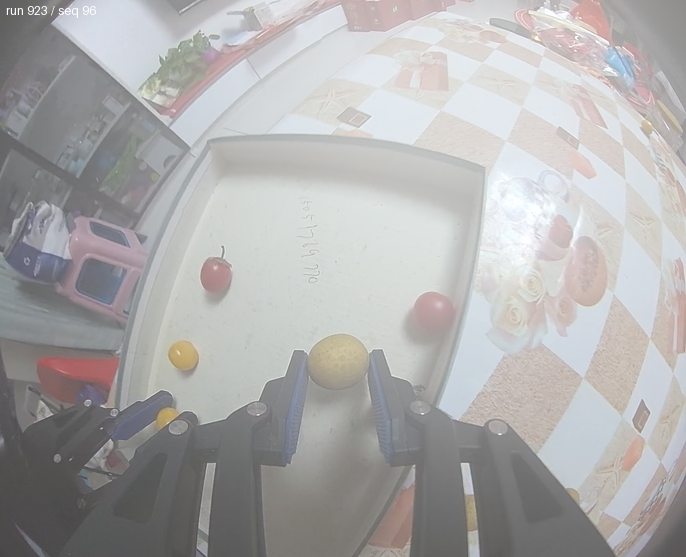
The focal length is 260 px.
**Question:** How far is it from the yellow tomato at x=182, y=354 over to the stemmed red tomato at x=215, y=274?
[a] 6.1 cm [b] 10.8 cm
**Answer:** [a] 6.1 cm

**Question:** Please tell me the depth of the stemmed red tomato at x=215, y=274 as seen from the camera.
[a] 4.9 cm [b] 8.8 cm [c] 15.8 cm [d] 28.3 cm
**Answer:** [c] 15.8 cm

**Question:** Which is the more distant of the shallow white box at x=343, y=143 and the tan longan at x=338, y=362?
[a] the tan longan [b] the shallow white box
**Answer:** [b] the shallow white box

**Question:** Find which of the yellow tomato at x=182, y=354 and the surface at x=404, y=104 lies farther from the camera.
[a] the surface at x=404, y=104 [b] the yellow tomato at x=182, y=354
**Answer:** [a] the surface at x=404, y=104

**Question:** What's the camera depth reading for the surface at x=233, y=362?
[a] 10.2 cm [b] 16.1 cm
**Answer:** [b] 16.1 cm

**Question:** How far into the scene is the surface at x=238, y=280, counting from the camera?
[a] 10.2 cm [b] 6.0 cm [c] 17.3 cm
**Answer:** [c] 17.3 cm

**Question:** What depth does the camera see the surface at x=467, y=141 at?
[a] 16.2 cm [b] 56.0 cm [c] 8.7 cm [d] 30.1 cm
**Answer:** [a] 16.2 cm

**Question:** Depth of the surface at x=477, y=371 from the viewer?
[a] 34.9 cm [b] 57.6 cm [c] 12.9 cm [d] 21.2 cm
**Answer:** [c] 12.9 cm

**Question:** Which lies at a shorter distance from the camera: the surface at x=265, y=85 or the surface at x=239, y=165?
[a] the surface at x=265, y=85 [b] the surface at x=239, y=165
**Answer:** [b] the surface at x=239, y=165

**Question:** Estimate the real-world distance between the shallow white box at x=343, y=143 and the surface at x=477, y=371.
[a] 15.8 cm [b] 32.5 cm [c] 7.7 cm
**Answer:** [a] 15.8 cm

